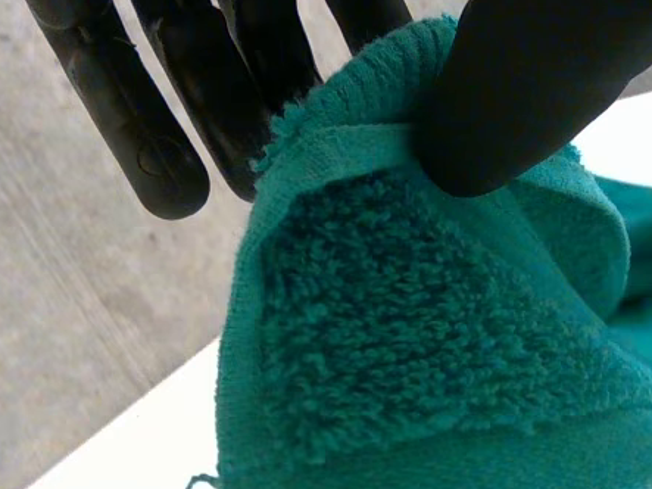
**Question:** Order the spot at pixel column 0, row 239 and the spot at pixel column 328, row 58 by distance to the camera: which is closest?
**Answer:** the spot at pixel column 0, row 239

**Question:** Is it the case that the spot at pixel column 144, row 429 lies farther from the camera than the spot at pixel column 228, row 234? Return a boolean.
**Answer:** false

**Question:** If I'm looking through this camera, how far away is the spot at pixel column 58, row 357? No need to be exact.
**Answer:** 64 cm

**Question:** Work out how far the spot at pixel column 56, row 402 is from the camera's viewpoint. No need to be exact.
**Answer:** 64 cm

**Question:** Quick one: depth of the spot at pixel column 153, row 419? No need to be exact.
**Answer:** 62 cm

